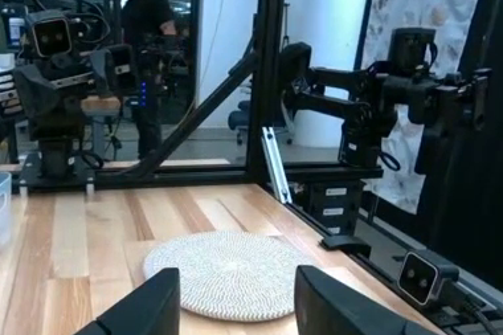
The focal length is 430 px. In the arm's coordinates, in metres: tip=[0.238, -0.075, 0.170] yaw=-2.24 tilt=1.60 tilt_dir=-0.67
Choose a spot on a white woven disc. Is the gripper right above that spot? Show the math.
White woven disc: at (238, 266)
Spot straight below the gripper: below the picture
Error right in the picture ≈ 0.039 m
Error up in the picture ≈ 0.354 m
Picture right, in the arm's axes = (cos(yaw), sin(yaw)) = (cos(-2.24), sin(-2.24)) = (-0.620, -0.784)
Picture up, in the arm's axes = (-sin(yaw), cos(yaw)) = (0.784, -0.620)
Move = error right × picture right + error up × picture up = 0.039 × (-0.620, -0.784) + 0.354 × (0.784, -0.620) = (0.253, -0.250) m
Target = tip + move = (0.238, -0.075) + (0.253, -0.250) = (0.491, -0.325) m
Length of the move = √(0.253² + (-0.250)²) = 0.356 m
Lined up (within 0.02 m)? 0.356 ≥ 0.02, so no
